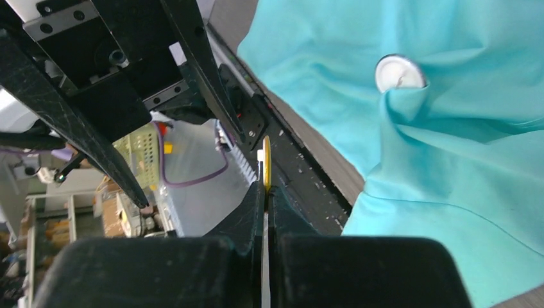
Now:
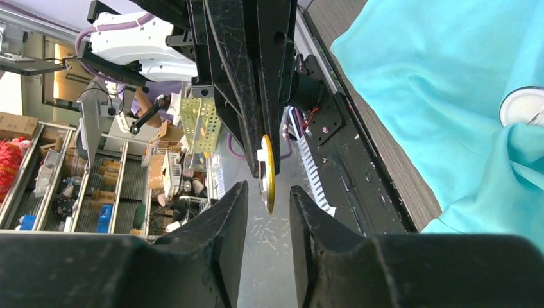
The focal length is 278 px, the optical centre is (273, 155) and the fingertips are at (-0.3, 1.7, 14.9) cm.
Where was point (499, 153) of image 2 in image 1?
[384, 118]
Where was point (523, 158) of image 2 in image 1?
[403, 118]
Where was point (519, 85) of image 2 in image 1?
[384, 54]
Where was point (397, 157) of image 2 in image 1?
[319, 143]
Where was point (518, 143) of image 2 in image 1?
[395, 106]
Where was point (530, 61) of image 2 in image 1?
[391, 31]
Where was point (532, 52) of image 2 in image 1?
[391, 22]
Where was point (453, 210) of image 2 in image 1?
[370, 181]
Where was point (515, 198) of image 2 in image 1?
[409, 156]
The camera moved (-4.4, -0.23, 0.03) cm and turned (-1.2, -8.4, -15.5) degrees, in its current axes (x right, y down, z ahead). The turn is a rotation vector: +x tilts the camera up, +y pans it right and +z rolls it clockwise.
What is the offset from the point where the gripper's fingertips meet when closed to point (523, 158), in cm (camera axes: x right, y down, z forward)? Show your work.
Match in image 1: (403, 118)
Lens distortion: small
Without the rotation = (403, 118) rotated by (1.2, 8.4, 15.5) degrees = (463, 154)
Shift in x = 463 − 523 = -60 px
Pixels from centre = 463 − 273 = 190 px
Depth = (focal length × move right − pixels from centre × move ahead) / shift = (278 × (-4.4) − 190 × 0.03) / (-60) = (-1223.2 − 5.7) / (-60) = -1228.9 / (-60) = 20.5 cm
Right of the camera ≈ 18.7 cm
Down from the camera ≈ 0.2 cm
From the fingertips = (right, down, depth) − fingertips = (18.7, 0.2, 20.5) − (-0.3, 1.7, 14.9) = (19.0, -1.5, 5.6) cm
If I closed now, would that point be between the fingertips? no
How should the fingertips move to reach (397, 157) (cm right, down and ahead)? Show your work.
Match in image 1: (319, 143)
Lens distortion: small
Without the rotation = (319, 143) rotated by (1.2, 8.4, 15.5) degrees = (364, 156)
Shift in x = 364 − 397 = -33 px
Pixels from centre = 364 − 273 = 91 px
Depth = (focal length × move right − pixels from centre × move ahead) / shift = (278 × (-4.4) − 91 × 0.03) / (-33) = (-1223.2 − 2.73) / (-33) = -1225.93 / (-33) = 37.1 cm
Right of the camera = (x − centre x) × depth / focal length = (397 − 273) × 37.1 / 278 = 16.5 cm
Down from the camera = (y − centre y) × depth / focal length = (157 − 155) × 37.1 / 278 = 0.3 cm
From the fingertips = (right, down, depth) − fingertips = (16.5, 0.3, 37.1) − (-0.3, 1.7, 14.9) = (16.8, -1.4, 22.2) cm
If I closed now, would that point be between the fingertips? no
